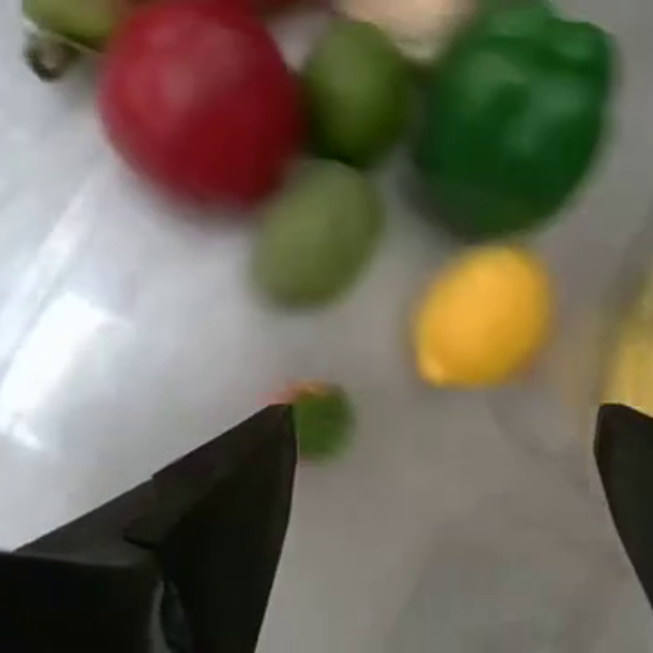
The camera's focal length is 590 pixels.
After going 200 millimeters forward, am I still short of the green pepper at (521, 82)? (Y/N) N
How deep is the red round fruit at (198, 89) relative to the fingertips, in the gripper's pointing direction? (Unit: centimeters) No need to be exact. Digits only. 10
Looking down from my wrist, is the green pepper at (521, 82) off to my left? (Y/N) N
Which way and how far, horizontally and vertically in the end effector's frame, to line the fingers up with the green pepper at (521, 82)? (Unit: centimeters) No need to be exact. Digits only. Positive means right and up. (3, 7)
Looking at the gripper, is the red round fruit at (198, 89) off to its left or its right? left
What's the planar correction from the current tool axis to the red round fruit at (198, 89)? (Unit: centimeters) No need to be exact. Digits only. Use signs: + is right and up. (-7, 6)
